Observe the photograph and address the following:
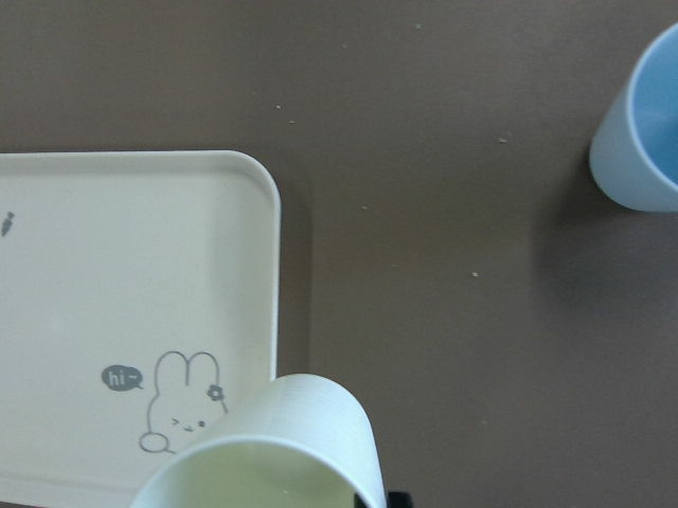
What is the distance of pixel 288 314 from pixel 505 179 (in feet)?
0.483

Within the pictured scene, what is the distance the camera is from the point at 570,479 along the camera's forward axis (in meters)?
0.259

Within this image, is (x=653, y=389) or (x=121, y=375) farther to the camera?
(x=121, y=375)

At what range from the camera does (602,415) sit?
0.258 metres

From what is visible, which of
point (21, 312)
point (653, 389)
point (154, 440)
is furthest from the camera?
point (21, 312)

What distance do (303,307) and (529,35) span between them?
0.663 feet

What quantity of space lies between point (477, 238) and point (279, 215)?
0.115 metres

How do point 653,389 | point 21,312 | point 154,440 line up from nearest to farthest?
point 653,389, point 154,440, point 21,312

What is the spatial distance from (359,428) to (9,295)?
273 millimetres

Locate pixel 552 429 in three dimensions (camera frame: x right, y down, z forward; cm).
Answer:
(11.3, 9.5, 26.2)

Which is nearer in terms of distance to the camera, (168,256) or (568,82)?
(568,82)

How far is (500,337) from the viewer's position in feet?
0.884

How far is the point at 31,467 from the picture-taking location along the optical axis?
1.037 ft

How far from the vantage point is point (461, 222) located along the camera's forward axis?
0.909 feet

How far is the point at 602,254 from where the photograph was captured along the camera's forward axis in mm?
263

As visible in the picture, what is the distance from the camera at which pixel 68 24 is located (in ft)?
1.093

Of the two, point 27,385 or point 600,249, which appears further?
point 27,385

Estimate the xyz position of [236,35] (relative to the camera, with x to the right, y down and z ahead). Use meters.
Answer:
(-0.065, -0.137, 0.309)

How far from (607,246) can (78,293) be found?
319 mm

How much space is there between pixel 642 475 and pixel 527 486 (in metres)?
0.058

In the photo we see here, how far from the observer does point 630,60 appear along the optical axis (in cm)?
26.6

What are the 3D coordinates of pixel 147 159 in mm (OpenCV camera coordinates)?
(-121, -59, 309)

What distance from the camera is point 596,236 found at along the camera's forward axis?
10.39 inches
